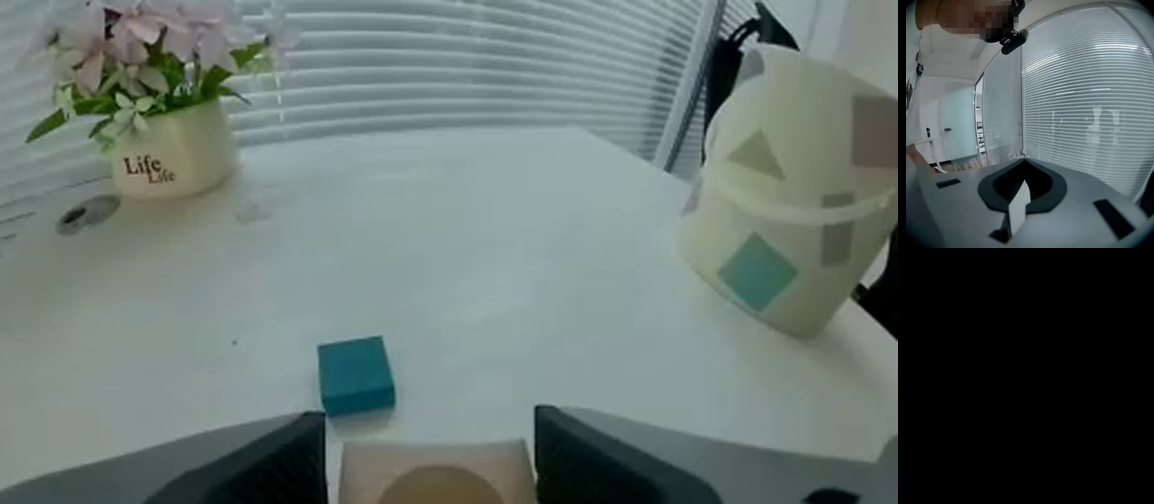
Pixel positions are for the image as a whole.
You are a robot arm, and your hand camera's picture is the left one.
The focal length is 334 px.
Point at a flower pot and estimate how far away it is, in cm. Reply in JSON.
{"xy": [152, 153], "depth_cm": 22.9}
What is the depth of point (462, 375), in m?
0.16
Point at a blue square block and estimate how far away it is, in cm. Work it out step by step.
Pixel: (357, 378)
Opposite edges: (350, 339), (361, 415)
Apparent size = √((361 - 350)² + (415 - 339)²) = 77 px
True size ≈ 3.3 cm
Depth = focal length × true size / apparent size = 334 × 3.3 / 77 = 14.3 cm
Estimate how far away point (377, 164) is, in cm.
34.5
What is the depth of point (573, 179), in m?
0.36
